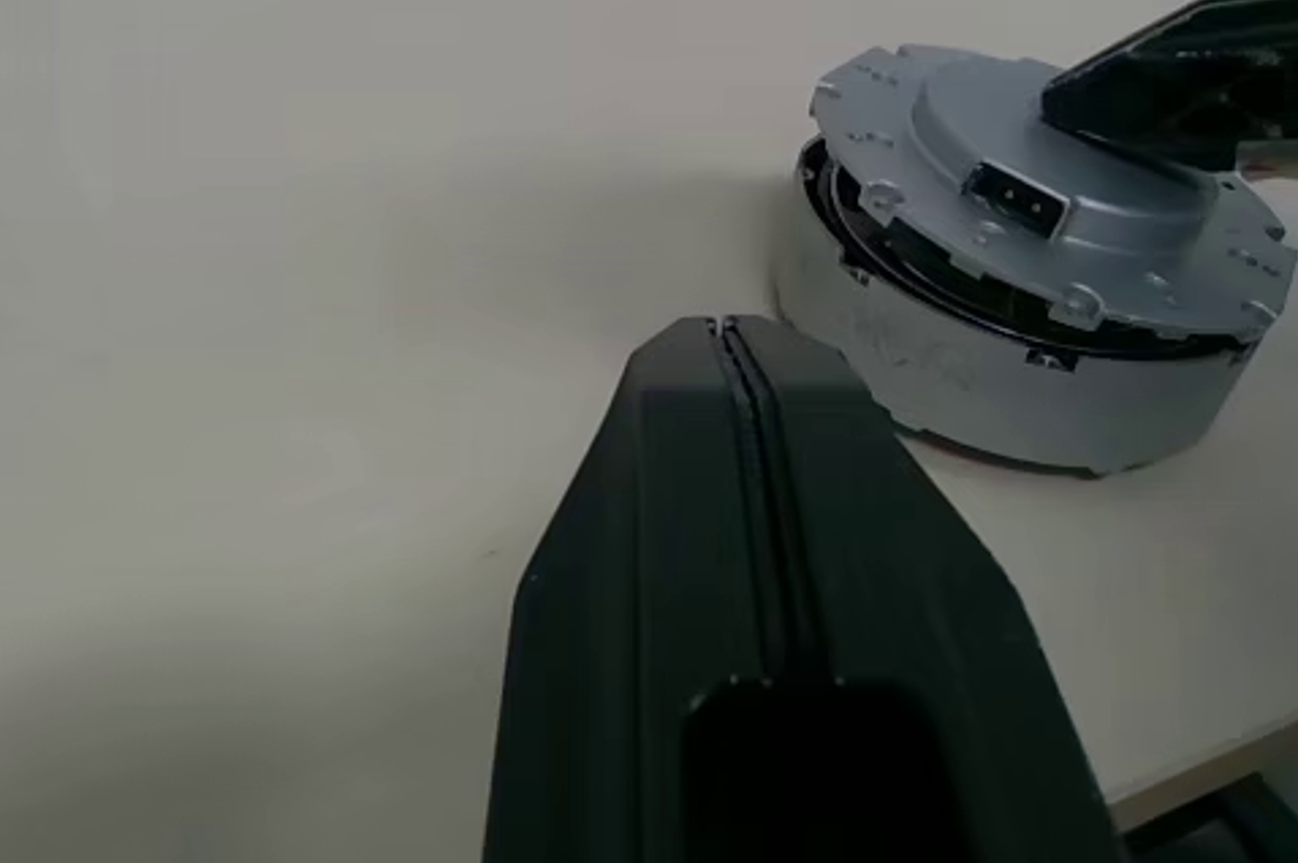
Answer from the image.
Locate the silver-grey lid in 3D relative to the camera. Output x, y, z in cm, where the axes are x right, y down, z forward.
Answer: 6.6, -1.5, 17.6
Where would the black bar be in the camera's coordinate system (x right, y down, z forward)? Give x, y, z in cm.
Answer: 10.0, -3.3, 16.4
In the camera's frame, with x right, y down, z forward, what is the (x, y, z) position of the motor housing in cm?
Answer: 6.1, 1.7, 17.9
